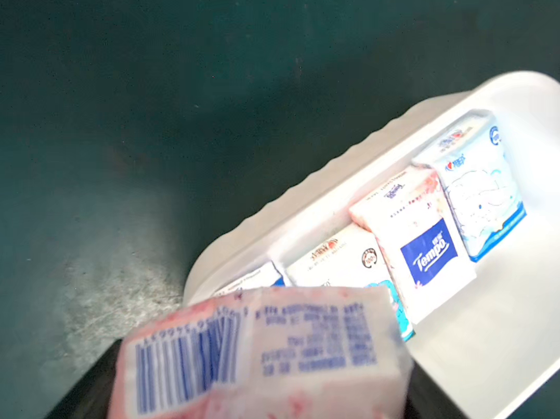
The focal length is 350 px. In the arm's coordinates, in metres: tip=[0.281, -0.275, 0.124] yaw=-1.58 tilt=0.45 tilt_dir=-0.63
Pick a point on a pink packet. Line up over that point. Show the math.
Pink packet: at (261, 349)
Going straight down, the gripper lands at: (258, 363)
Error right in the image ~ -0.007 m
Error up in the image ~ 0.021 m
Image right, in the arm's axes = (cos(yaw), sin(yaw)) = (cos(-1.58), sin(-1.58)) = (-0.009, -1.000)
Image up, in the arm's axes = (-sin(yaw), cos(yaw)) = (1.000, -0.009)
Move = error right * image right + error up * image up = -0.007 * (-0.009, -1.000) + 0.021 * (1.000, -0.009) = (0.021, 0.007) m
Goal = tip + move = (0.281, -0.275) + (0.021, 0.007) = (0.302, -0.268) m
Distance to move = sqrt(0.021**2 + 0.007**2) = 0.022 m
Already lined up (within 0.02 m)? 0.022 >= 0.02, so no
